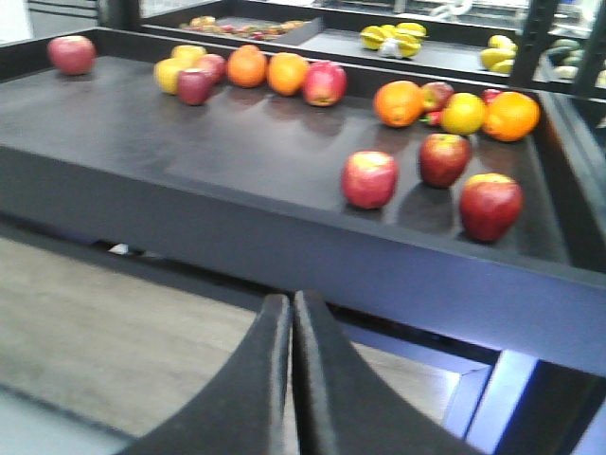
Suppose a lens blur is added that grows stronger with distance from the camera. Which of the yellow fruit at (464,113) or the dark apple would be less blurred?
(A) the dark apple
(B) the yellow fruit
-> (A) the dark apple
Subtracting the camera distance of the yellow fruit at (464,113) from that of the dark apple, is the result positive or negative?
(A) positive
(B) negative
-> (B) negative
Turning the picture 90 degrees anticlockwise into portrait, which half would hold the yellow fruit at (464,113), the top or bottom?
(A) bottom
(B) top
-> (B) top
If the robot finishes with the yellow fruit at (464,113) and moves on to the dark apple, is its sideways motion in the image to the left or right?
(A) left
(B) right
-> (A) left
If an outpainting tool extended the scene outward past the orange at (514,114), away from the dark apple, which border would grow, left or right?
(A) left
(B) right
-> (B) right
